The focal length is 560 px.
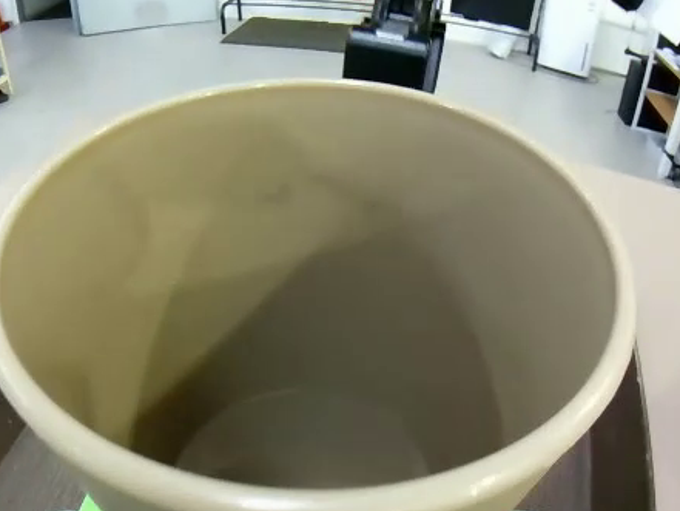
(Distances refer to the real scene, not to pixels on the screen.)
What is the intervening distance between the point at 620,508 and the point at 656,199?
11.45 inches

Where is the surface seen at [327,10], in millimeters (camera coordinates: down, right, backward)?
(-1683, -57, -3598)

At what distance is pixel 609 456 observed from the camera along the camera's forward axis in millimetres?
209

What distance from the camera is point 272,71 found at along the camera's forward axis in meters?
2.930

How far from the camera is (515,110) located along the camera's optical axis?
274.0 cm

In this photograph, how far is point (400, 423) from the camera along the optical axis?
14.7 cm

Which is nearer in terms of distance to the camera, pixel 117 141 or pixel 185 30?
pixel 117 141

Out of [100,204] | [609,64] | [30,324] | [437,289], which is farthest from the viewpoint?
[609,64]

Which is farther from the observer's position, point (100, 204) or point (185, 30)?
point (185, 30)

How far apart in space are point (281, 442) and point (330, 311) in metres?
0.040

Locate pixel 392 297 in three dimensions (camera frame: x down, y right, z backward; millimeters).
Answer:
(10, 13, -136)

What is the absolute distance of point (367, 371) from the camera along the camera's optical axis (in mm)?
148

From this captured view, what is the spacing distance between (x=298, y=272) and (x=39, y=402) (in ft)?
0.273

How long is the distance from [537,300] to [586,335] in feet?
0.066

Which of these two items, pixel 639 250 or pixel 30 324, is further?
pixel 639 250

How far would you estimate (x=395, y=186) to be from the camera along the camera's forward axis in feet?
0.405

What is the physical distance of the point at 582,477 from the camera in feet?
0.687

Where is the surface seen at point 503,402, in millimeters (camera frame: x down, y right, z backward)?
(30, 35, -112)

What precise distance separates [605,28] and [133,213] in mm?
3912

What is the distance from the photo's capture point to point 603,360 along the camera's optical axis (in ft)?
0.228

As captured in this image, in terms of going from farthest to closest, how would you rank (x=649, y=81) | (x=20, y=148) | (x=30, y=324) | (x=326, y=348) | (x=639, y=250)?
(x=649, y=81), (x=20, y=148), (x=639, y=250), (x=326, y=348), (x=30, y=324)

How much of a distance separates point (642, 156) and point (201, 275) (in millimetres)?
2850

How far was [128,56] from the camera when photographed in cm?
317.8
